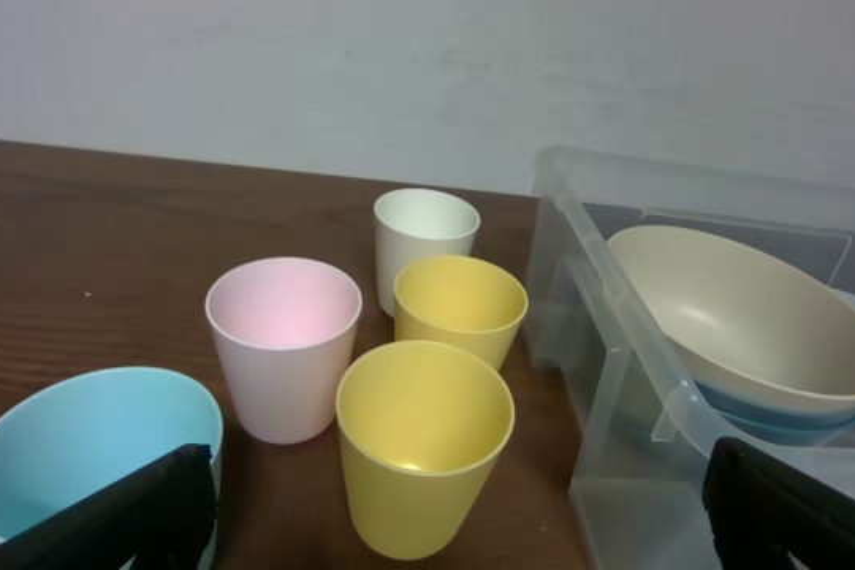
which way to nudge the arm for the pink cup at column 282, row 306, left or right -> left
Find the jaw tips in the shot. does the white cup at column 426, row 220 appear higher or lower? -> higher
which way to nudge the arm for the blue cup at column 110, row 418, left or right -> left
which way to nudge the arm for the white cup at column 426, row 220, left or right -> left
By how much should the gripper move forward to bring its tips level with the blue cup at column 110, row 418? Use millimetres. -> 92 millimetres
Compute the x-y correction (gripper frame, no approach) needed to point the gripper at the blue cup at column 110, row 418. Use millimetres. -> left 139 millimetres, down 68 millimetres
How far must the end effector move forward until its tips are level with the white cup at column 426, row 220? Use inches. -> 11.9 inches
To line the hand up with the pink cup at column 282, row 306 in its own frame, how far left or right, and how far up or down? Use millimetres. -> left 96 millimetres, down 68 millimetres
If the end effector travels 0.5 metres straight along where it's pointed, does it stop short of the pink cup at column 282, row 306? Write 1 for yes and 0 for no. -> 0
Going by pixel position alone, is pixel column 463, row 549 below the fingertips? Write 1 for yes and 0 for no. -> 1
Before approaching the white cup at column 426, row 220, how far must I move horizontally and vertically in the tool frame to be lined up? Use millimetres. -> left 18 millimetres, down 55 millimetres
